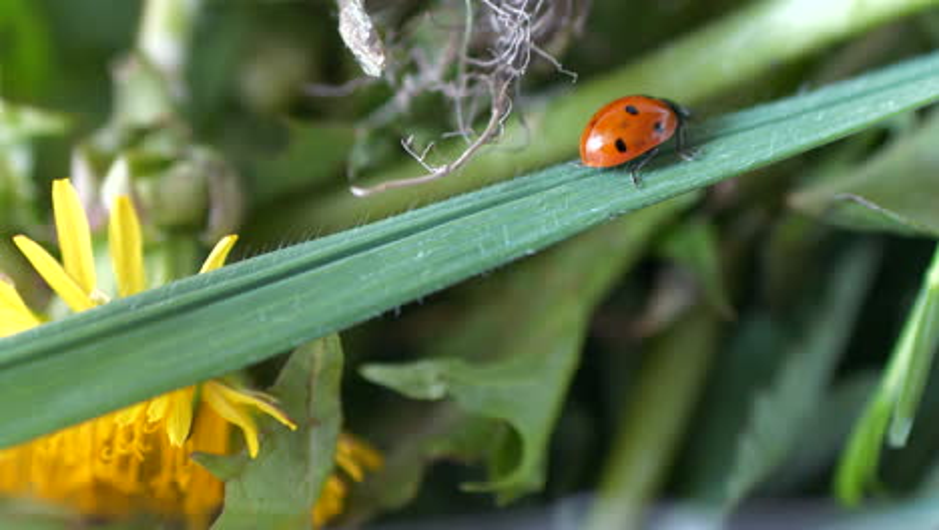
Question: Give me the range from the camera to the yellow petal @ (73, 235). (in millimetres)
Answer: 88 mm

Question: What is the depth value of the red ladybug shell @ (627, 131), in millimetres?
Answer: 92 mm

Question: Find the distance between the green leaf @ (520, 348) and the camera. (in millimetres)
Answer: 115 mm

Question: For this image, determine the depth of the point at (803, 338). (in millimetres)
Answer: 125 mm

